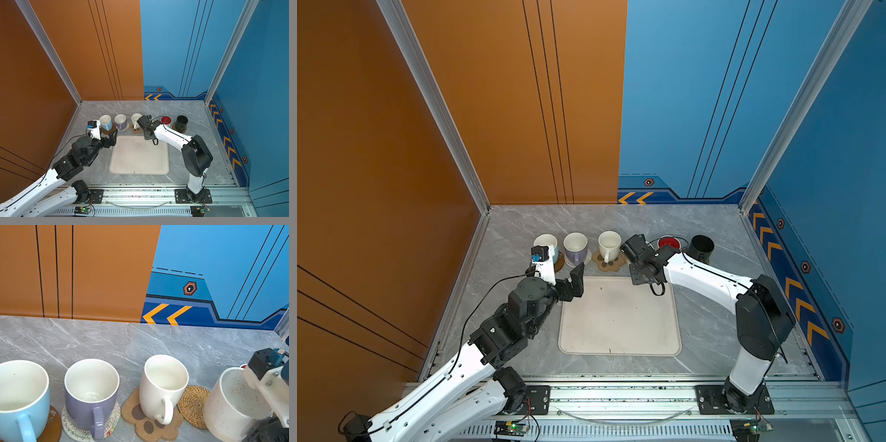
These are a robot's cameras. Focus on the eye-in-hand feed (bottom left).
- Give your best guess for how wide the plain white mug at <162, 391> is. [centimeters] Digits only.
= 7
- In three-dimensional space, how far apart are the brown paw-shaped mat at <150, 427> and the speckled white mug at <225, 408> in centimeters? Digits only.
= 16
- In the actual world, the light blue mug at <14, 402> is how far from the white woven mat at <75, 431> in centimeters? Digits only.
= 11
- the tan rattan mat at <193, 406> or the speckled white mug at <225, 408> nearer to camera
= speckled white mug
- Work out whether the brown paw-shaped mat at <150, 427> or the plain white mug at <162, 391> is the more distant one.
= brown paw-shaped mat
